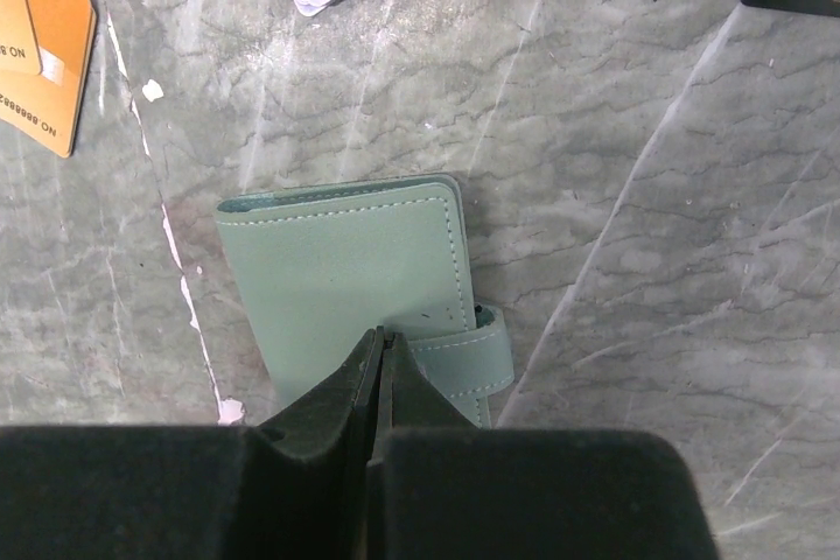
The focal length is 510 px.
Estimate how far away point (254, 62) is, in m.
0.142
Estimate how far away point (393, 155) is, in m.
0.143
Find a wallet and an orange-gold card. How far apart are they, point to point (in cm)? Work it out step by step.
Wallet: pixel (349, 251), depth ≈ 14.7 cm
Orange-gold card: pixel (29, 99), depth ≈ 16.5 cm
Difference across the image ≈ 11.9 cm
Depth difference = 16.5 − 14.7 = 1.8 cm
Total distance = √(difference across the image² + depth difference²) = √(11.9² + 1.8²) = 12.0 cm
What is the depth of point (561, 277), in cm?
14.6
